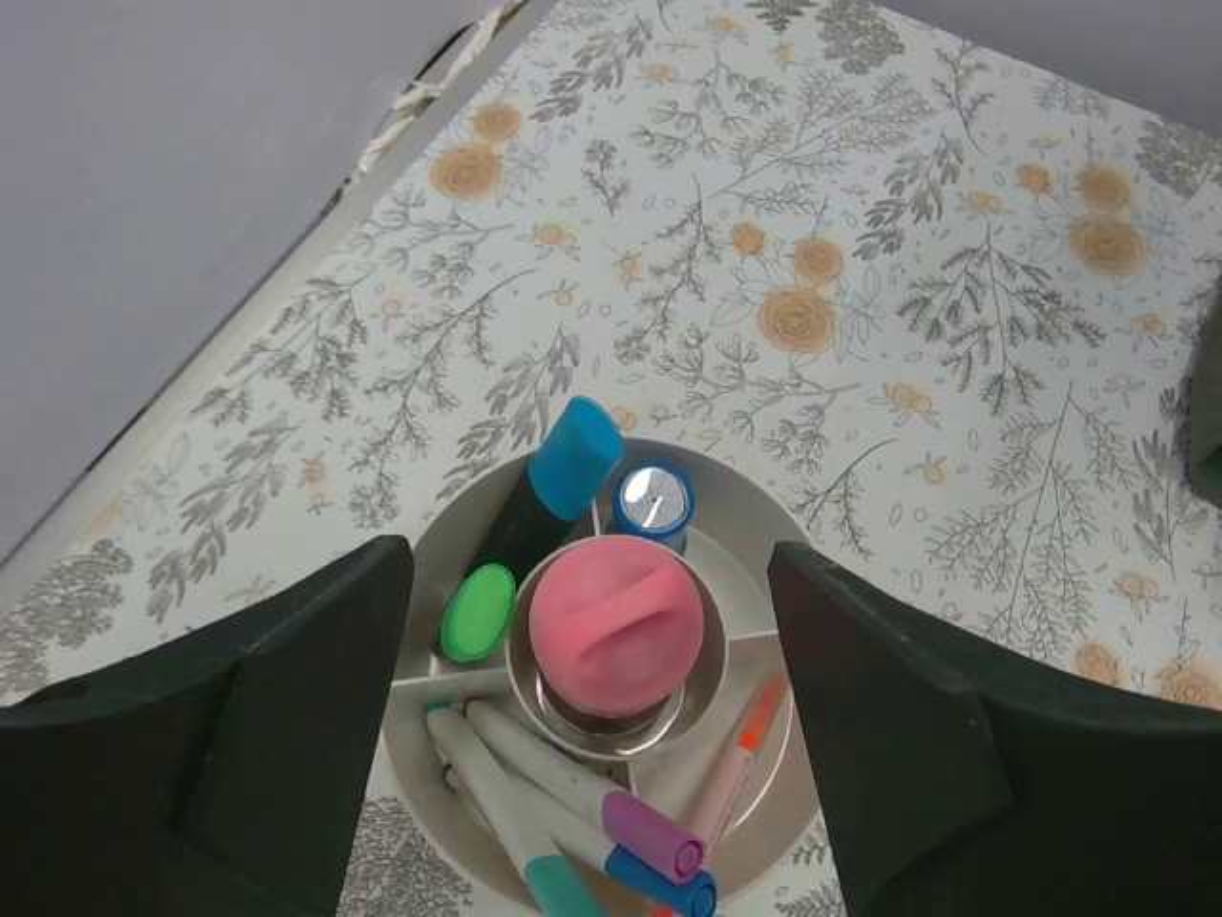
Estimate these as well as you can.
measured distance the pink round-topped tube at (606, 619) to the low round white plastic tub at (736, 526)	5 inches.
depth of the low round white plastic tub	11 inches.
